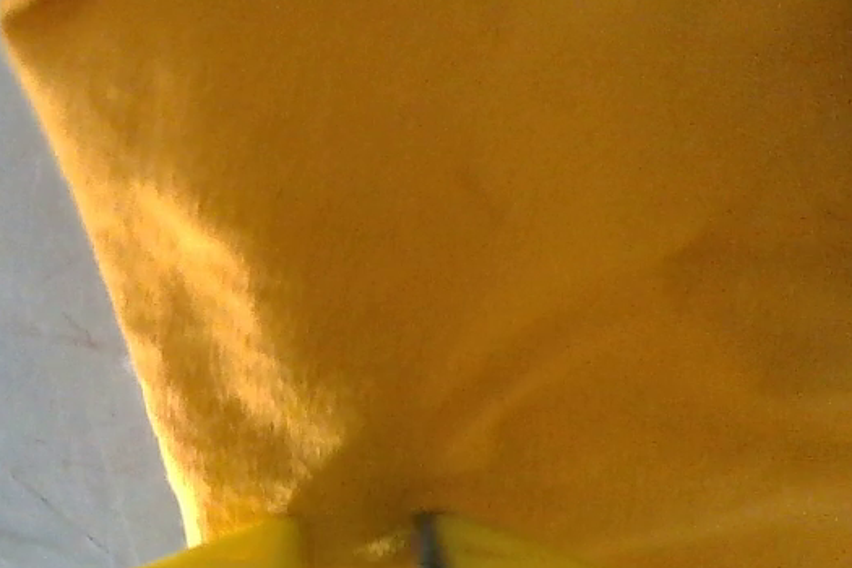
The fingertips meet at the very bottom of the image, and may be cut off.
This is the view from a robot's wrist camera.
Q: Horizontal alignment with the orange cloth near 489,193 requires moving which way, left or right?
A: right
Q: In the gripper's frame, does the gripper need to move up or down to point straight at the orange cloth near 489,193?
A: up
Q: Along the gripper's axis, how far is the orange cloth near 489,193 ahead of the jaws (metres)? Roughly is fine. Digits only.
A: 0.02
